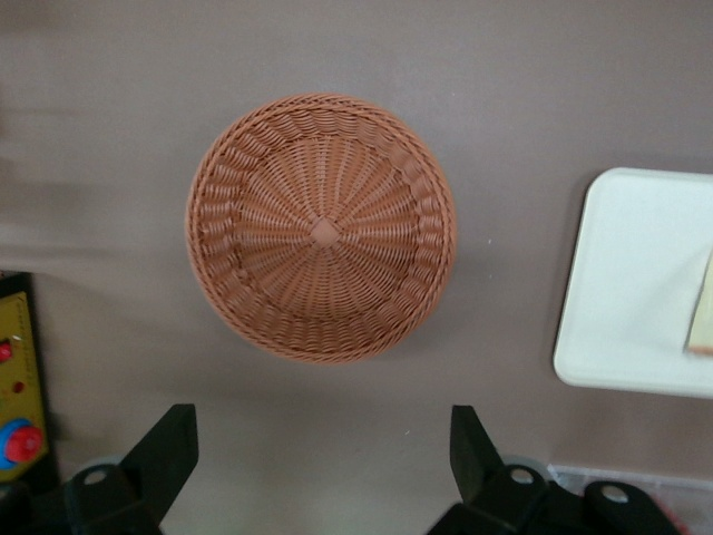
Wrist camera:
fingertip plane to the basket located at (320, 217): 13.9 inches
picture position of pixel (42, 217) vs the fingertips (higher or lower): higher
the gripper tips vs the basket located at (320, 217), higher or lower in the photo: lower
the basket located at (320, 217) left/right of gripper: left
